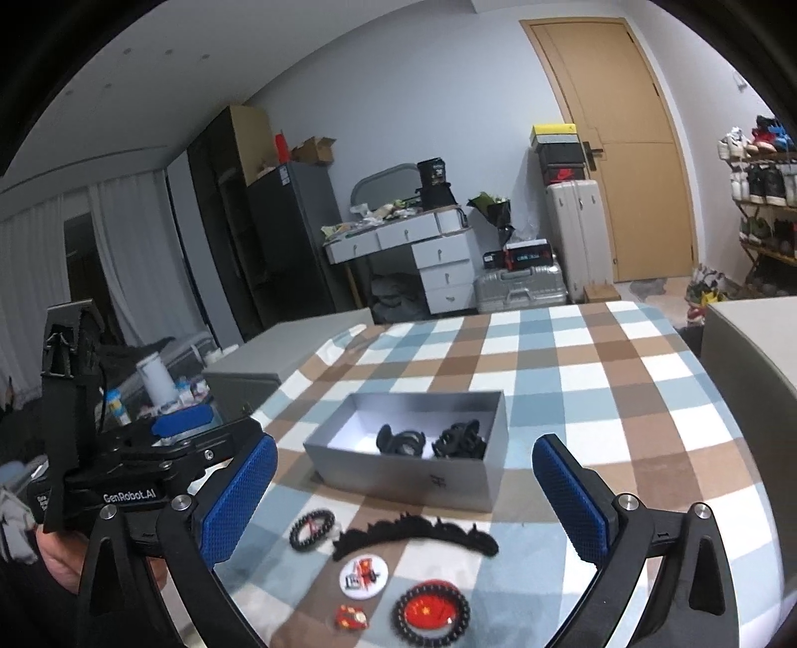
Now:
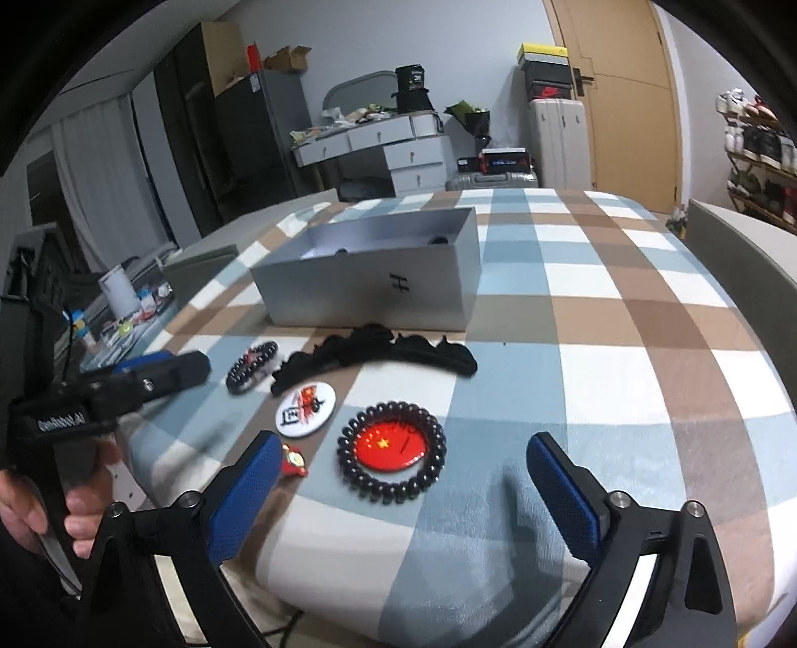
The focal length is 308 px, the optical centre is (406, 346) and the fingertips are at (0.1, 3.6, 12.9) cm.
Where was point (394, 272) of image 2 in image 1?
[434, 474]
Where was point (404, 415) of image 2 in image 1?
[442, 593]
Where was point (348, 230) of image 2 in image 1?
[389, 402]
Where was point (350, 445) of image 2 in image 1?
[402, 612]
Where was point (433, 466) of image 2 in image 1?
[460, 628]
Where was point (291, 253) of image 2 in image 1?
[337, 420]
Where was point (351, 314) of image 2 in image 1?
[397, 490]
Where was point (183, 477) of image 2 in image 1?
[263, 615]
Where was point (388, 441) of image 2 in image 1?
[429, 609]
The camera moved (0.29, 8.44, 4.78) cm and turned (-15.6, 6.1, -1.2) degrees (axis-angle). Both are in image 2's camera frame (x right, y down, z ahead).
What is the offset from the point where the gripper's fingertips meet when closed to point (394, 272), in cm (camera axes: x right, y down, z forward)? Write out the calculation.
Same point in image 1: (434, 474)
Lens distortion: too large to triangulate
Depth by eye ≈ 19.9 cm
Right of the camera = (x - centre x) × depth / focal length = (394 - 406) × 19.9 / 308 = -0.8 cm
Down from the camera = (y - centre y) × depth / focal length = (272 - 346) × 19.9 / 308 = -4.8 cm
From the fingertips = (right, down, depth) - fingertips = (-0.8, -4.8, 19.9) - (0.1, 3.6, 12.9) = (-0.9, -8.4, 7.0) cm
Would closing now pinch that exact spot? no
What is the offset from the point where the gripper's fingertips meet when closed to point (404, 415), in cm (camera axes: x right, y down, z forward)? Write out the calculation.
Same point in image 1: (442, 593)
Lens distortion: too large to triangulate
Depth by eye ≈ 15.2 cm
Right of the camera = (x - centre x) × depth / focal length = (404 - 406) × 15.2 / 308 = -0.1 cm
Down from the camera = (y - centre y) × depth / focal length = (415 - 346) × 15.2 / 308 = 3.4 cm
From the fingertips = (right, down, depth) - fingertips = (-0.1, 3.4, 15.2) - (0.1, 3.6, 12.9) = (-0.2, -0.2, 2.3) cm
Would closing now pinch that exact spot? no
